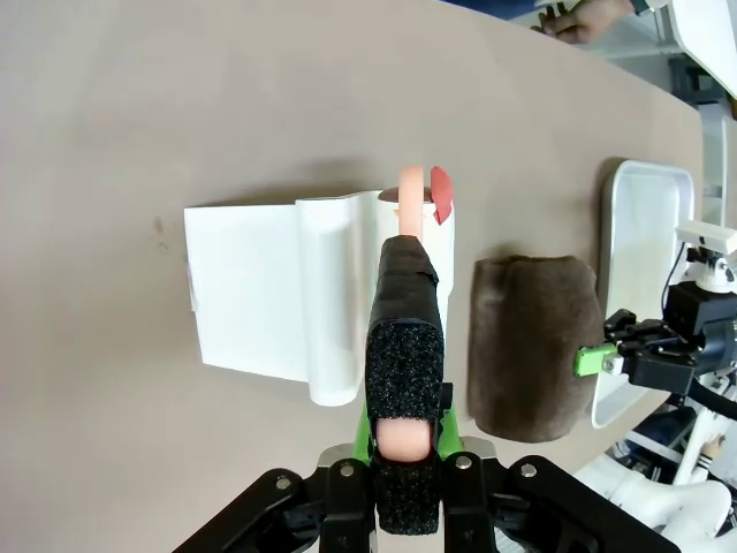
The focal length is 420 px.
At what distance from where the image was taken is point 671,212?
1.813ft

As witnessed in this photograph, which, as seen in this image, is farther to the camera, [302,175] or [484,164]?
[484,164]

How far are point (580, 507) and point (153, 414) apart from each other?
0.266 meters

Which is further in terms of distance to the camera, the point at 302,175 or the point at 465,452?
the point at 302,175

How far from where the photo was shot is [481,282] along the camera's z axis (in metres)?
0.360

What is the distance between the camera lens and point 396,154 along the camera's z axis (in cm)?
30.2

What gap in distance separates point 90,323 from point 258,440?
0.151m

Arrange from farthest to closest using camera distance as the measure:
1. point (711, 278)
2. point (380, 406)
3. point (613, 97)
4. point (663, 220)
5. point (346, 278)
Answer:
point (663, 220)
point (613, 97)
point (711, 278)
point (346, 278)
point (380, 406)

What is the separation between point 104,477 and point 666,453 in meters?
2.362

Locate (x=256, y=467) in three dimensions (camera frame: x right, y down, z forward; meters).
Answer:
(-0.089, 0.145, 0.299)

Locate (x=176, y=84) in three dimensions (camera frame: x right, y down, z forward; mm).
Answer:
(-119, -122, 219)

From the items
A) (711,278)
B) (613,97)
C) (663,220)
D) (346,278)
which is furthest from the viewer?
(663,220)

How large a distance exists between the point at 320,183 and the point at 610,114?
0.385 meters

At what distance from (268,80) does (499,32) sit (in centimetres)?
22.2

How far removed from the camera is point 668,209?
54.4 centimetres

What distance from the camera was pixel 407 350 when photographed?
9.5 cm

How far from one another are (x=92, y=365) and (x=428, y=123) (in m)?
0.299

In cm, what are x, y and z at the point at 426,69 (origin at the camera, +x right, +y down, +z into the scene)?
(4.5, -16.7, 29.8)

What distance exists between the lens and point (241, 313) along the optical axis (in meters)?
0.240

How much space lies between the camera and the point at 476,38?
313mm

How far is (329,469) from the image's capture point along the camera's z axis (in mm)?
99

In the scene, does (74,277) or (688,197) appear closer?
(74,277)

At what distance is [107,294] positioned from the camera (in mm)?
226
